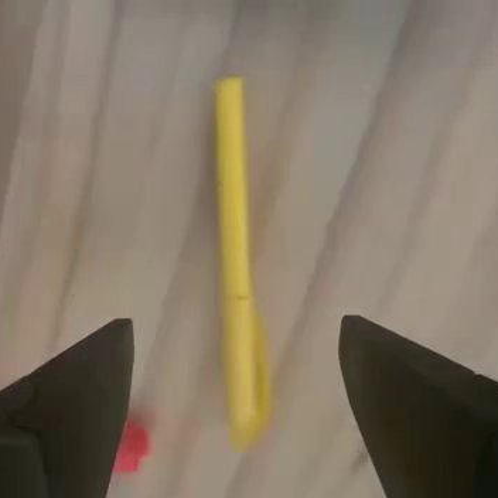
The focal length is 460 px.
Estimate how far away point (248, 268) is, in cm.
16.8
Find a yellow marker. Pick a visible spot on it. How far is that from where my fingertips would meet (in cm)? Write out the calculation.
Where the fingertips would meet: at (240, 336), depth: about 10.9 cm
Yellow marker: at (246, 372), depth: about 17.4 cm
Ahead = object depth - fingertip depth = 17.4 - 10.9 = 6.5 cm
Right of the fingertips: about 0.9 cm
Down from the fingertips: about 2.5 cm
Straight-line distance = sqrt(ahead^2 + right^2 + down^2) = sqrt(6.5^2 + 0.9^2 + 2.5^2) = 7.0 cm
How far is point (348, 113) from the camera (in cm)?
16.4
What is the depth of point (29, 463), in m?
0.05
